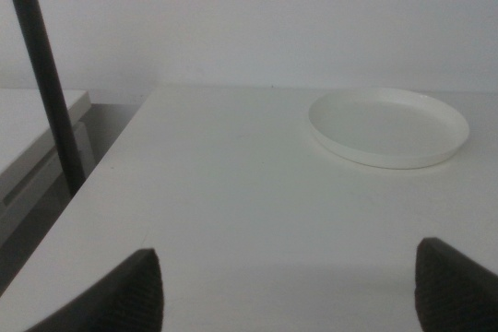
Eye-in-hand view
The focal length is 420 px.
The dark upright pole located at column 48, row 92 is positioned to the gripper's left.
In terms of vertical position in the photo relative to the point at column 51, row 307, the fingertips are further up.
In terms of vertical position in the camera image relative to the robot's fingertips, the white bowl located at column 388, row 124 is further up.
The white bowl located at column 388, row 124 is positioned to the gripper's right.
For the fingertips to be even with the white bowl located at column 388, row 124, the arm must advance 40.1 centimetres.
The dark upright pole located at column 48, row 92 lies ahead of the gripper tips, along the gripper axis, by 28.6 centimetres.
